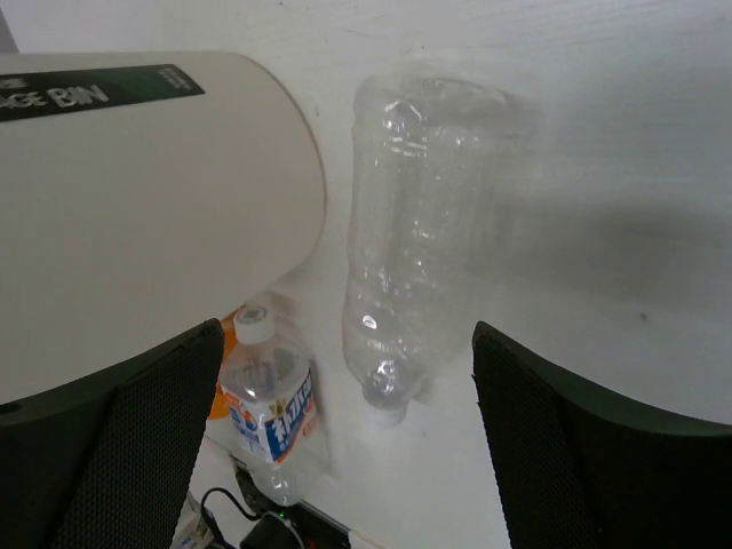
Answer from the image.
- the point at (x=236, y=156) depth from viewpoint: 22.4 centimetres
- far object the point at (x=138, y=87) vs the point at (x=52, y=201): The point at (x=138, y=87)
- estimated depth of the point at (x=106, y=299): 17.9 centimetres
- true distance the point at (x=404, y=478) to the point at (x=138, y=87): 34.9 centimetres
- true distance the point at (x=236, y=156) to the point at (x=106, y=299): 9.2 centimetres
